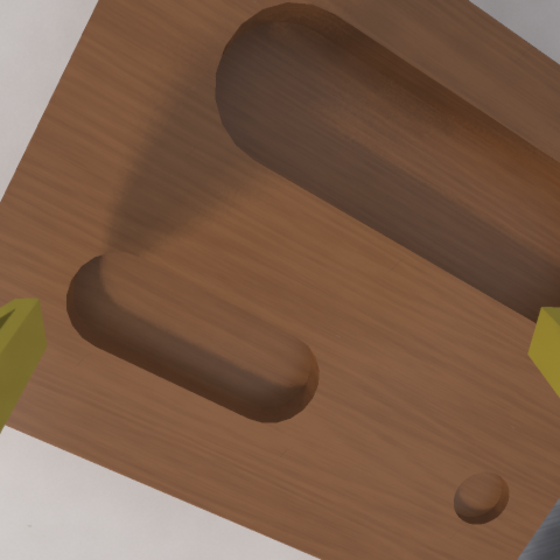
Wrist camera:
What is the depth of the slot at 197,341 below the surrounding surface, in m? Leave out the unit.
0.01
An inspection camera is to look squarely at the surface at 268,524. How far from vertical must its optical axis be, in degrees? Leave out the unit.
0
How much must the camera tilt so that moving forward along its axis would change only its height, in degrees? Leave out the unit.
16
